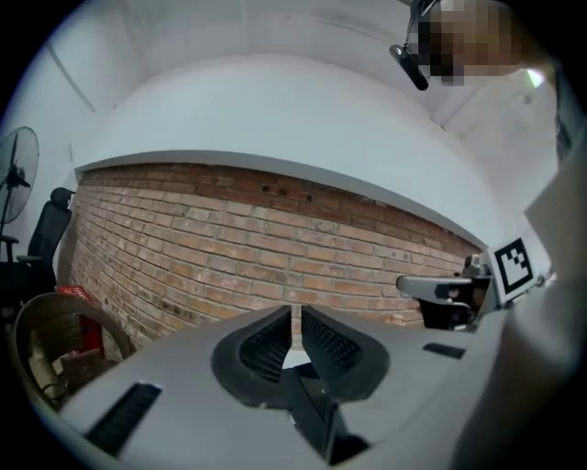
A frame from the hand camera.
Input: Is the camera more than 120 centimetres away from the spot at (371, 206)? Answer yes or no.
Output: No
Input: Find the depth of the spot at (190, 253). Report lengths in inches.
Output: 18.8 inches
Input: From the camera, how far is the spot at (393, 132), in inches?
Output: 24.0 inches
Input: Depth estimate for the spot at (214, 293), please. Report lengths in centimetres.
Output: 45.6 centimetres
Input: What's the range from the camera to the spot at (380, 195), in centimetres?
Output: 53.4 centimetres
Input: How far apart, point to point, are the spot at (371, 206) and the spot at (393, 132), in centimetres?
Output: 51.7 centimetres
